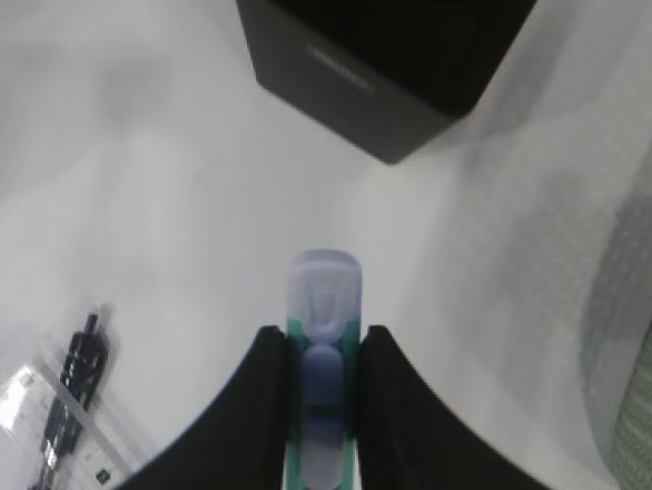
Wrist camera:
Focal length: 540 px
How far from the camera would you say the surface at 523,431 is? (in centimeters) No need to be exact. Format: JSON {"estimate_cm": 25}
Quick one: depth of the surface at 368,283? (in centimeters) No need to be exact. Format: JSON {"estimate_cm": 24}
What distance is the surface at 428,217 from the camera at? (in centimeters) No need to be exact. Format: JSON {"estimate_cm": 24}
